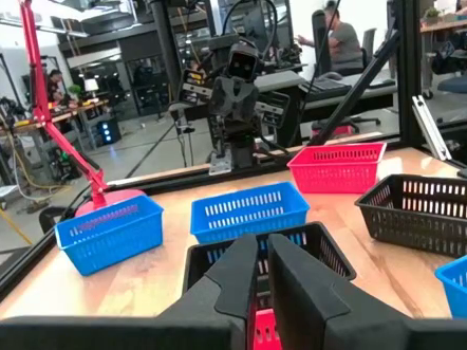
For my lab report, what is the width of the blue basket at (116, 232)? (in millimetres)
137 millimetres.

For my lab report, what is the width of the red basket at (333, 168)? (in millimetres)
136 millimetres.

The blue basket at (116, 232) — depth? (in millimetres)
488 millimetres.

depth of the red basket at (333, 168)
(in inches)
22.3 inches.

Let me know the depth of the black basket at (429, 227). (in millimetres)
366 millimetres.

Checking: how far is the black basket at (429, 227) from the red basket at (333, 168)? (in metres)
0.220 metres.

